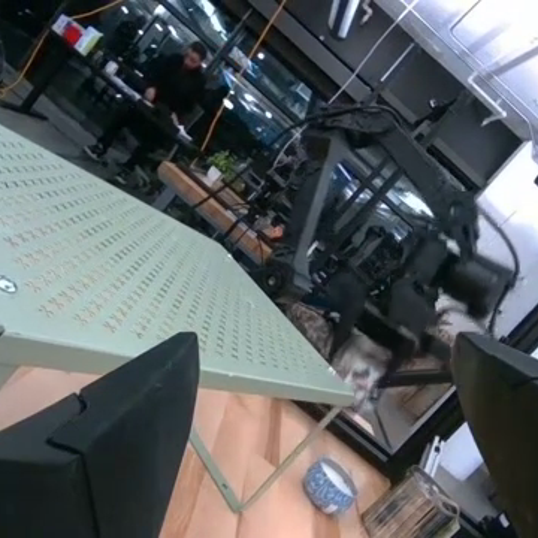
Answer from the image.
Q1. Estimate the distance between the camera and the blue patterned holder @ 328,484.
A1. Close to 58 cm.

Q2. Determine whether the blue patterned holder @ 328,484 is narrower than 10 cm. (Y/N)
A2. Y

